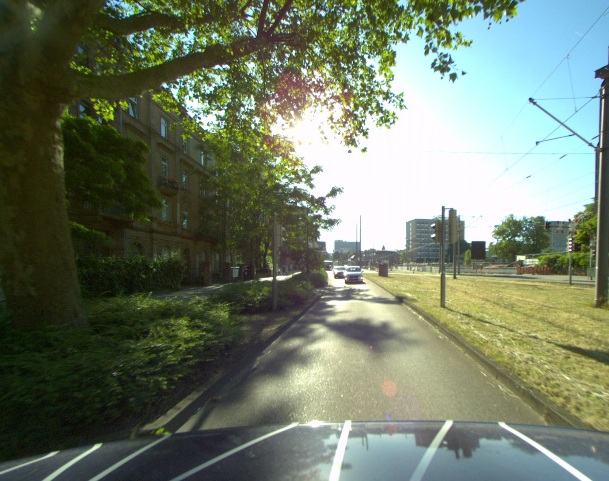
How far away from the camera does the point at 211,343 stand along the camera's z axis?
4.65m

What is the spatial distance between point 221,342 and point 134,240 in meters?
22.5

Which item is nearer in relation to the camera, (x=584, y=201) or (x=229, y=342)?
(x=229, y=342)

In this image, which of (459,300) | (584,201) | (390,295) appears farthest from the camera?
(584,201)

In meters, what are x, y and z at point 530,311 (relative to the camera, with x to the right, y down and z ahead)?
(7.22, 2.22, 8.37)

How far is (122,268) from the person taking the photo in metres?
13.9

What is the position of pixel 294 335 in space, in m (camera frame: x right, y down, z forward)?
(-0.20, 2.26, 7.06)

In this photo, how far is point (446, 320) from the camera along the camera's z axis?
7.03m

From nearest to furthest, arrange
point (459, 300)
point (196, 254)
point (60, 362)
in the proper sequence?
point (60, 362) < point (459, 300) < point (196, 254)

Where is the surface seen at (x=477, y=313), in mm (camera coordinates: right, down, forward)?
(5221, 2176, 8174)

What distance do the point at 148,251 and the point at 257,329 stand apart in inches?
834

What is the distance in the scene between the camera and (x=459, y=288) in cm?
1658

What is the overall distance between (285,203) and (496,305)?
2232 cm

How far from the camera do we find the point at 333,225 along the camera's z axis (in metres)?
32.1

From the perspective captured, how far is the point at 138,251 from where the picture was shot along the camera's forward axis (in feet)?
84.1

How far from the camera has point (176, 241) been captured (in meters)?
29.3

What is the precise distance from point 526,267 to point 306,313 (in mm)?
49998

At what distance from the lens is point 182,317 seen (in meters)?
5.40

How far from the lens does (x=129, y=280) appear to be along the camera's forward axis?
1408cm

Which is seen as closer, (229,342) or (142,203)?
(229,342)

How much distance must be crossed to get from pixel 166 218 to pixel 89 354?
88.2 feet

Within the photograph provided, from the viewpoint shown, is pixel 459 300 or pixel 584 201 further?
pixel 584 201

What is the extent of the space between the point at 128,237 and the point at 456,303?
73.7 feet
